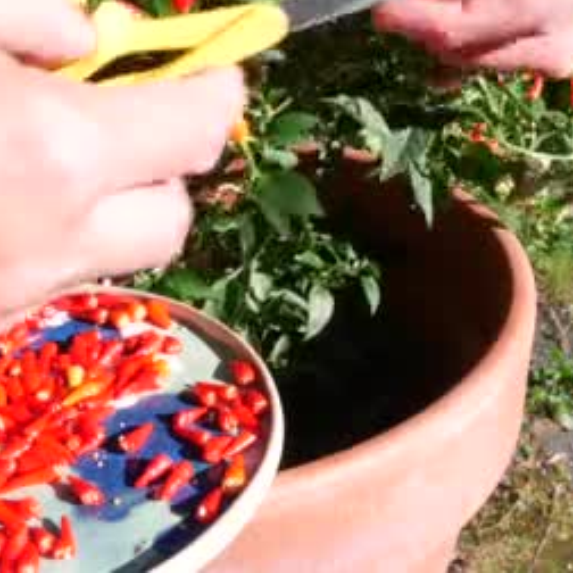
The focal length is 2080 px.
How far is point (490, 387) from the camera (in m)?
0.782
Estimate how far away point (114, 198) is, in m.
0.537
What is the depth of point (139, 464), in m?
0.704
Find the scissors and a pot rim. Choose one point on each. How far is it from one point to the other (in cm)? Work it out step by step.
Scissors: pixel (230, 23), depth: about 62.2 cm
Pot rim: pixel (455, 394), depth: about 77.6 cm
Offset in the image plane: about 15.5 cm
Depth offset = 77.6 - 62.2 = 15.4 cm
Distance = sqrt(offset in the image plane^2 + depth offset^2) = sqrt(15.5^2 + 15.4^2) = 21.8 cm
